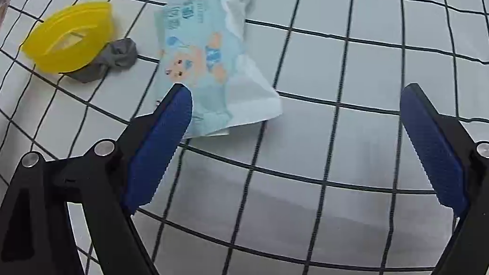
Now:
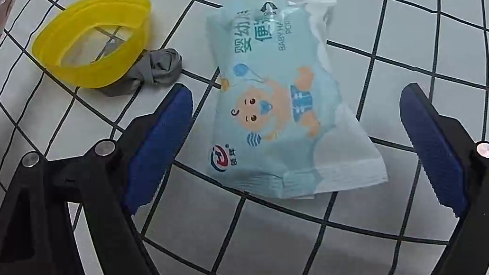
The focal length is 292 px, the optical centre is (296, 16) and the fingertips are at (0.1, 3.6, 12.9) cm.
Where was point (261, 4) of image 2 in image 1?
out of view
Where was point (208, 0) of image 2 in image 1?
[157, 0]
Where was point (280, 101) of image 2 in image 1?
[198, 58]
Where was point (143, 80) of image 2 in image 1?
[108, 65]
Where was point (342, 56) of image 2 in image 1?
[262, 31]
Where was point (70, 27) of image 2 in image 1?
[51, 32]
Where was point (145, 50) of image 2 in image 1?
[109, 42]
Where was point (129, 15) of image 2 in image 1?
[95, 18]
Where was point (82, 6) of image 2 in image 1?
[59, 17]
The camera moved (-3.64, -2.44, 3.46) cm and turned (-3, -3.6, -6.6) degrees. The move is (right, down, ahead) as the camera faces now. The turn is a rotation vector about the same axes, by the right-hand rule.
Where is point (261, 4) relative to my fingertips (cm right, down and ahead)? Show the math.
In image 1: out of view, so can't triangulate
Depth: about 13.6 cm
Right of the camera = (x - centre x) * depth / focal length = (261 - 296) * 13.6 / 292 = -1.6 cm
Down from the camera = (y - centre y) * depth / focal length = (4 - 16) * 13.6 / 292 = -0.6 cm
Offset = (right, down, depth) - fingertips = (-1.6, -0.6, 13.6) - (0.1, 3.6, 12.9) = (-1.7, -4.2, 0.7) cm
Is that point where the fingertips would close? no
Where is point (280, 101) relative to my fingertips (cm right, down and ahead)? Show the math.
In image 1: (198, 58)
Lens distortion: small
Corrected for the turn = (198, 58) rotated by (3, 3.6, 6.6) degrees = (215, 32)
Parallax in y = 32 - 101 = -69 px
Pixels from centre = 32 - 16 = 16 px
Depth = (focal length * move down - pixels from centre * move ahead) / parallax = (292 * (-2.44) - 16 * 3.46) / (-69) = (-712.48 - 55.36) / (-69) = -767.84 / (-69) = 11.1 cm
Right of the camera = (x - centre x) * depth / focal length = (280 - 296) * 11.1 / 292 = -0.6 cm
Down from the camera = (y - centre y) * depth / focal length = (101 - 16) * 11.1 / 292 = 3.2 cm
Offset = (right, down, depth) - fingertips = (-0.6, 3.2, 11.1) - (0.1, 3.6, 12.9) = (-0.7, -0.4, -1.8) cm
Is that point where the fingertips would close? yes
